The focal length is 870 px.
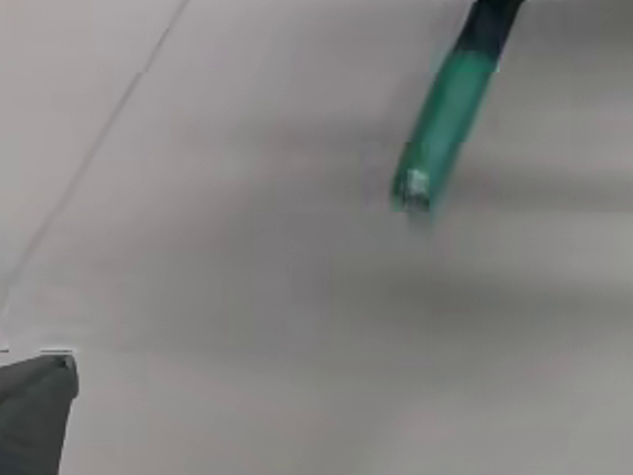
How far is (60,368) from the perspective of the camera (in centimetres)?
9.5

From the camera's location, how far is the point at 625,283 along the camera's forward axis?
22.6cm

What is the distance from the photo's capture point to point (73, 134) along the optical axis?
346 millimetres

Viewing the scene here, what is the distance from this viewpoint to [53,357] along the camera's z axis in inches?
3.80

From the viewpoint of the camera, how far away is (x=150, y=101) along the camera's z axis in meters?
0.344

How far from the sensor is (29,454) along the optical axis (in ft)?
0.272

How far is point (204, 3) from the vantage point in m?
0.383

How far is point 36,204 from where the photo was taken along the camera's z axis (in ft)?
1.057

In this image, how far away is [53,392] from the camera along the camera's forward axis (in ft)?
0.303
